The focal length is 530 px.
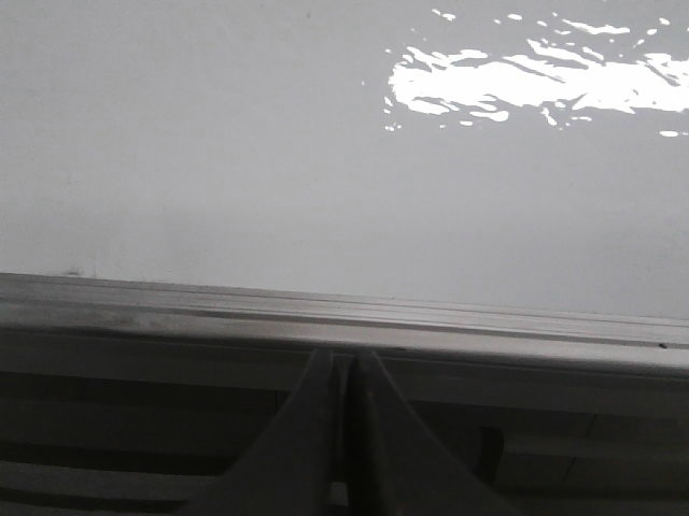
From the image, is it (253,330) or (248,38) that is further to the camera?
(248,38)

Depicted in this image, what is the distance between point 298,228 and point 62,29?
0.399 ft

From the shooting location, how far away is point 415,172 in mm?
195

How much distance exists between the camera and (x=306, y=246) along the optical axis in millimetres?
191

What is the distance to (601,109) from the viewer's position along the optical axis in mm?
198

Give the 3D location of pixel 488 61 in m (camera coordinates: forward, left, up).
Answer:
(0.201, -0.054, 0.066)

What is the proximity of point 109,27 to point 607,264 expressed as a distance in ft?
0.677

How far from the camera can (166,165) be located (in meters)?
0.200

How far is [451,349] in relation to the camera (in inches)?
7.13

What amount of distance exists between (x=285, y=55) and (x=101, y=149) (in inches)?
3.07

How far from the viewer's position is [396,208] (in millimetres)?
193

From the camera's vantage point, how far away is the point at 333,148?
0.650 ft

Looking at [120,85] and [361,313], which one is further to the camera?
[120,85]

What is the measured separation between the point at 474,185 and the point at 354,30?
75 millimetres

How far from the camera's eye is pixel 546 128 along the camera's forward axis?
19.7 centimetres

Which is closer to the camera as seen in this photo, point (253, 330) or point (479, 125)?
point (253, 330)

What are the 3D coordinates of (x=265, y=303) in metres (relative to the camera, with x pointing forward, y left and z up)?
(0.185, 0.028, -0.023)

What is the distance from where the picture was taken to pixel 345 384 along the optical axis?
0.103 meters

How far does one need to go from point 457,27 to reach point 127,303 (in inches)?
6.17

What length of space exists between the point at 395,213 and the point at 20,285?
0.433ft

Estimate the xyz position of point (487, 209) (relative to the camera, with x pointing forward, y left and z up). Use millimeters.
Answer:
(192, -51, 10)
